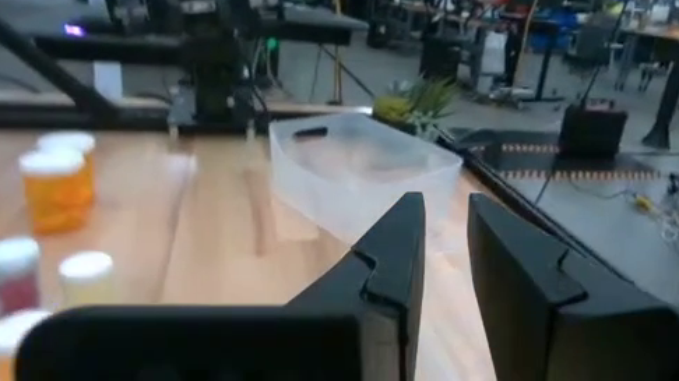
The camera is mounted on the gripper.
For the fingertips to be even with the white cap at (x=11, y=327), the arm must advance 3.2 inches.
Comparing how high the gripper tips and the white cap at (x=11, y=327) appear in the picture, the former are higher.
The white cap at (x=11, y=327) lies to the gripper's left.
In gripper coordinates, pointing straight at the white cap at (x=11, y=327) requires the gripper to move down.
